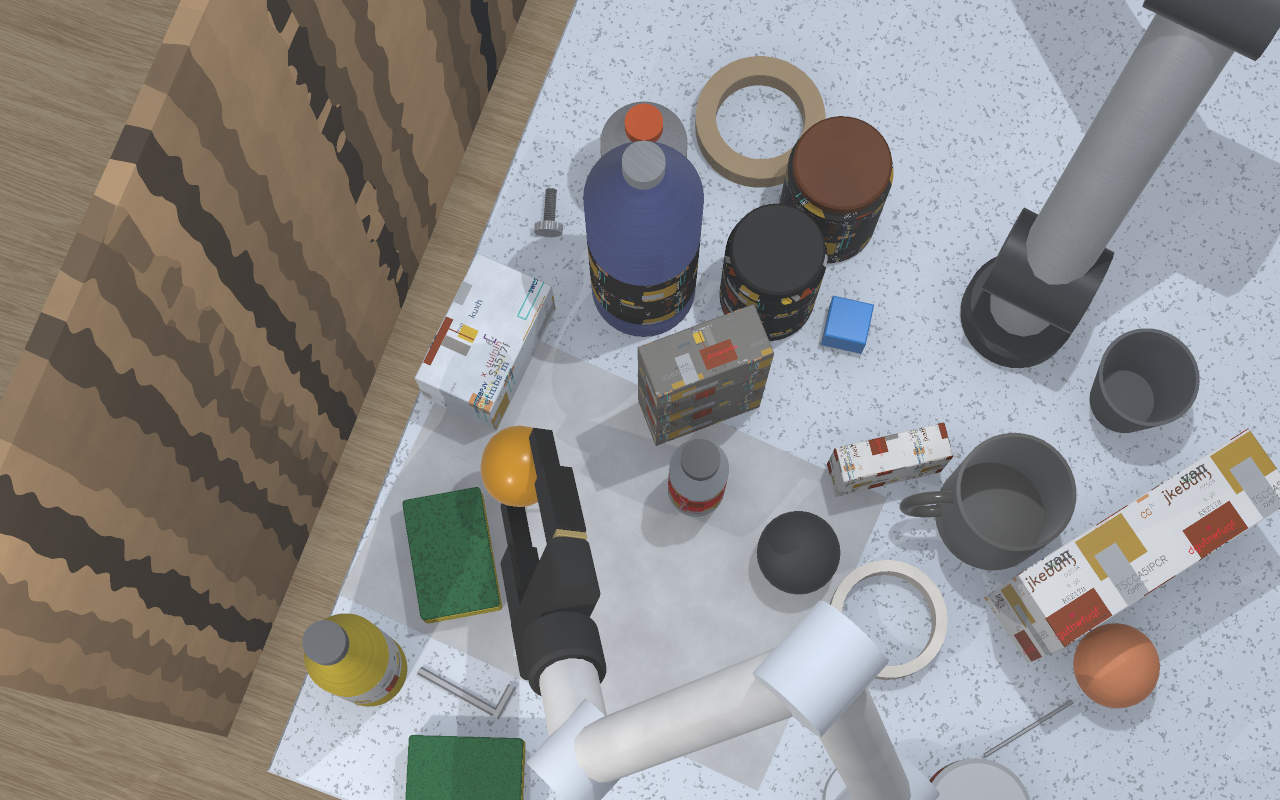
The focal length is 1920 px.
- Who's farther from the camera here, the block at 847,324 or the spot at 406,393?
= spot at 406,393
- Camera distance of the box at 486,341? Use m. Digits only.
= 1.54
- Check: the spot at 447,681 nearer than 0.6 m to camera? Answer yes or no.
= no
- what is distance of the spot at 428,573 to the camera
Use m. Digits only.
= 1.54
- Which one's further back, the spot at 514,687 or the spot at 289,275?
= spot at 289,275
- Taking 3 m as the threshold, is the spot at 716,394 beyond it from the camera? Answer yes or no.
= no
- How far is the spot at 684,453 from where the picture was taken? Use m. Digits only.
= 1.45
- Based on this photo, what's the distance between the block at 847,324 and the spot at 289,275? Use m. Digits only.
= 0.62
